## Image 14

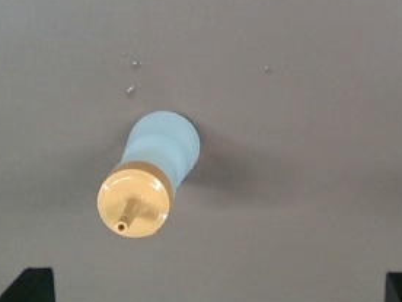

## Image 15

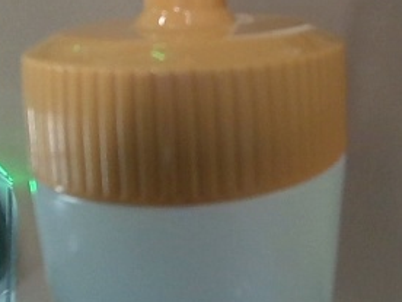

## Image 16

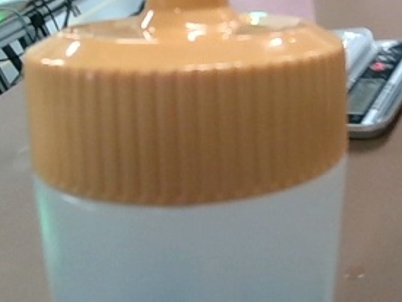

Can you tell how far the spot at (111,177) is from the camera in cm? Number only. 7.7
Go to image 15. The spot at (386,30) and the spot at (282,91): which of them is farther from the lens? spot at (386,30)
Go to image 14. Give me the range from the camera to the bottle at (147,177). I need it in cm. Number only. 41.6
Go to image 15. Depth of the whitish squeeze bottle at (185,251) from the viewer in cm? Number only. 7.7
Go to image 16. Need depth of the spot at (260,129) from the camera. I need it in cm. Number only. 7.5
